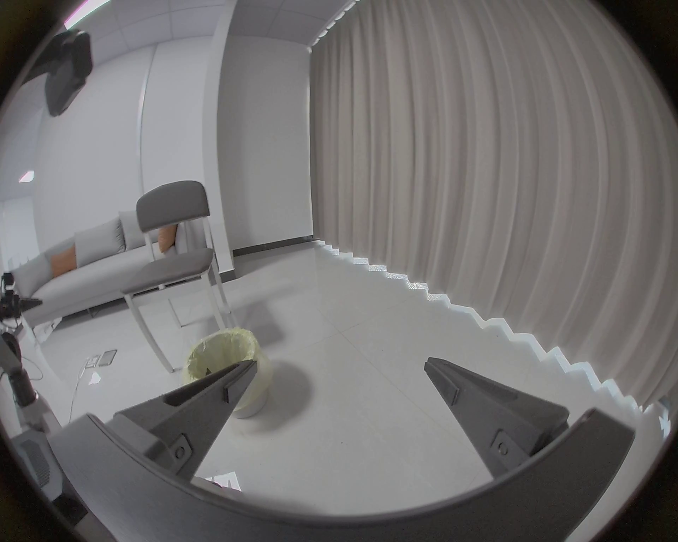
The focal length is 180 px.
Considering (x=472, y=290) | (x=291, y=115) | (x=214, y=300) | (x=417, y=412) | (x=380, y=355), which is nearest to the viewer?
(x=417, y=412)

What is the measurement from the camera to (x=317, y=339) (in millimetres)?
852

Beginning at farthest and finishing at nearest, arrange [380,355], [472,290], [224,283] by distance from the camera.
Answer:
[224,283], [472,290], [380,355]

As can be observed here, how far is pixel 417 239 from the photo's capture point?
1.164 meters

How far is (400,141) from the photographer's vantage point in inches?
41.86

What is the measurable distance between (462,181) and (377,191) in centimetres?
67.2

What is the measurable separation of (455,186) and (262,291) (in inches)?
56.44

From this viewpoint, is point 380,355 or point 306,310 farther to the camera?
point 306,310

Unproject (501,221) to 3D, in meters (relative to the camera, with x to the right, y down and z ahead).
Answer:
(0.795, -0.247, 0.694)

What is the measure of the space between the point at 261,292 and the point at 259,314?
284 mm

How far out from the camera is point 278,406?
1.750 ft

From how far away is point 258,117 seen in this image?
162.9cm

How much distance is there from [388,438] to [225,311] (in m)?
1.085

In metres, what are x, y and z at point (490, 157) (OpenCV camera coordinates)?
(0.733, -0.556, 0.637)

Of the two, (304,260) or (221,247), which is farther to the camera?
(304,260)

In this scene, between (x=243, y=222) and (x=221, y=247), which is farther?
(x=243, y=222)

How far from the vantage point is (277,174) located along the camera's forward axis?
2.009m

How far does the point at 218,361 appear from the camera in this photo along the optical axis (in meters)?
0.529

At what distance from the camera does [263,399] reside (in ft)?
1.729

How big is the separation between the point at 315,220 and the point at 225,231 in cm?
128.2

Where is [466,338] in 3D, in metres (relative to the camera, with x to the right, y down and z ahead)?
(0.649, 0.338, 0.790)

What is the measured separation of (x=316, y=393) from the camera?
1.934 feet

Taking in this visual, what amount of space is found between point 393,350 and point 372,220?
105.8cm
